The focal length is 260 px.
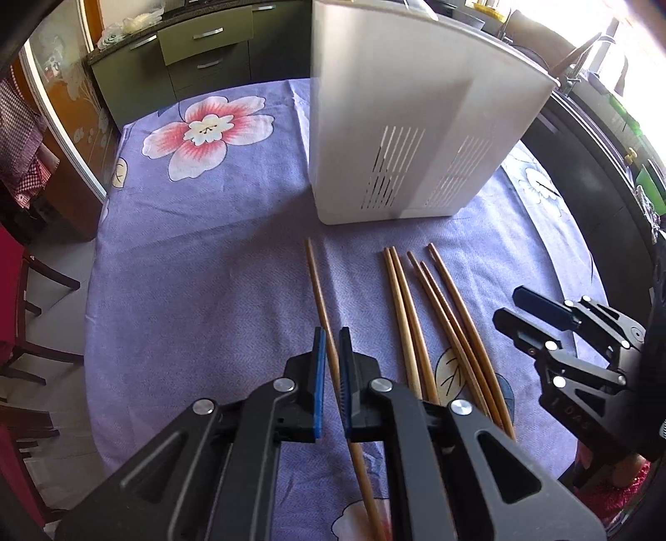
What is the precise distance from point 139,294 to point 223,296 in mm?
77

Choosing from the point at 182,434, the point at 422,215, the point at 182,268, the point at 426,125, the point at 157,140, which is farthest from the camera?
the point at 157,140

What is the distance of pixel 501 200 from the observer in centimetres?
23.8

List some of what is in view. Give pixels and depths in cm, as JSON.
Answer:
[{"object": "purple flowered tablecloth", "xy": [200, 250], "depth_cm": 18.1}, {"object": "white slotted utensil holder", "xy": [400, 125], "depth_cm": 11.2}, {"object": "single wooden chopstick", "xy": [319, 291], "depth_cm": 17.5}]

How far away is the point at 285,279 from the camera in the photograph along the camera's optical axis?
17.9 cm

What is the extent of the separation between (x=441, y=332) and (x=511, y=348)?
0.074 m

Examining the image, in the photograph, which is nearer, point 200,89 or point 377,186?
point 377,186

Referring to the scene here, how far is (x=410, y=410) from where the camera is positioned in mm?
67

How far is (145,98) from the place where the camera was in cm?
89.5

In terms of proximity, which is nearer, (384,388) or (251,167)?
(384,388)

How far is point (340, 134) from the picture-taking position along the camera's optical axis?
11.5 centimetres

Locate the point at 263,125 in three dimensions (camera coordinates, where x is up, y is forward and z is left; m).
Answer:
(0.168, 0.249, 0.076)

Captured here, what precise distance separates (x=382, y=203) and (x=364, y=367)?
0.406 ft

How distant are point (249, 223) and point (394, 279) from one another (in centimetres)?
12.0

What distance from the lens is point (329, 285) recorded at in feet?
0.585

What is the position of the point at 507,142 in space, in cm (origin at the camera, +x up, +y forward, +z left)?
(8.7, 12.4, -11.8)

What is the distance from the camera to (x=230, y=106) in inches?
10.43

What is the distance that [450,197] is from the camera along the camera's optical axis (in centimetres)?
18.4
